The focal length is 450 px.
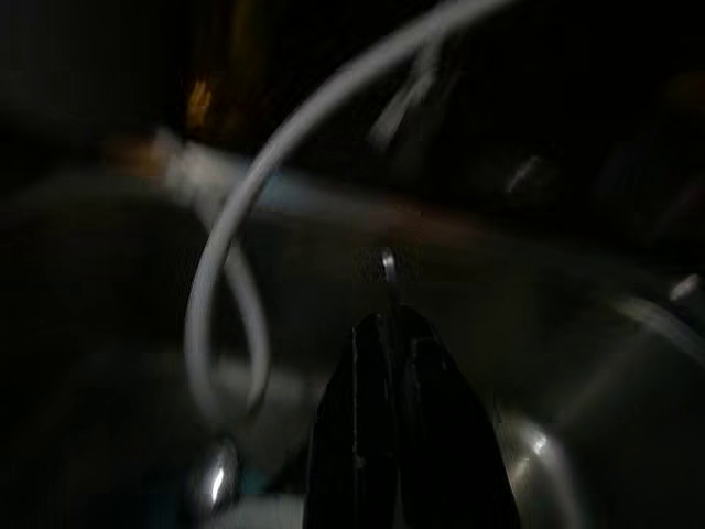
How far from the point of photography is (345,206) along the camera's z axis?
0.349 m

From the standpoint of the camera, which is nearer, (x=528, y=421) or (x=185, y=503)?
(x=185, y=503)

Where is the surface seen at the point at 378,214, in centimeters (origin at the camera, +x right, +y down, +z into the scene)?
(2.3, -3.3, 35.1)

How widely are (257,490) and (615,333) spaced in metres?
0.311

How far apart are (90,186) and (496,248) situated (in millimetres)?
304

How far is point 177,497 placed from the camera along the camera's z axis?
1.125 ft

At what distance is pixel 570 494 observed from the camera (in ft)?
1.268

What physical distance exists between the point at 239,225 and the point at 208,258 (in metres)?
0.022

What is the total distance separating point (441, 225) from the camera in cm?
35.6

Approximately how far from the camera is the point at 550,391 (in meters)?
0.395

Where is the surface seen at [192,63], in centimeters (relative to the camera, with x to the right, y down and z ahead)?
(-11.8, -14.4, 33.4)

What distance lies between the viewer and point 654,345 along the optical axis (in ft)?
1.105

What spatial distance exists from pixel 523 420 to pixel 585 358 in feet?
0.302

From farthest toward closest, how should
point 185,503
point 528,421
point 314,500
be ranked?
point 528,421 > point 185,503 > point 314,500

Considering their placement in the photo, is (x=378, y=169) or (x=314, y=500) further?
(x=378, y=169)

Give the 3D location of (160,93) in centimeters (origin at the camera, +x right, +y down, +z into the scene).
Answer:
(-13.7, -11.8, 32.2)

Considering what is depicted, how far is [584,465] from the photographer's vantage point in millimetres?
386

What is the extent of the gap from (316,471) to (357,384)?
1.7cm

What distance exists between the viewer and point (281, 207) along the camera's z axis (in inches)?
13.55

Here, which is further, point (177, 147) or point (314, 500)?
point (177, 147)

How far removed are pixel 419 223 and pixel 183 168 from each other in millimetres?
189

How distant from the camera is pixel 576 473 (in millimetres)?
389

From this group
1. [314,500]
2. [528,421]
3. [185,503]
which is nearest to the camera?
[314,500]
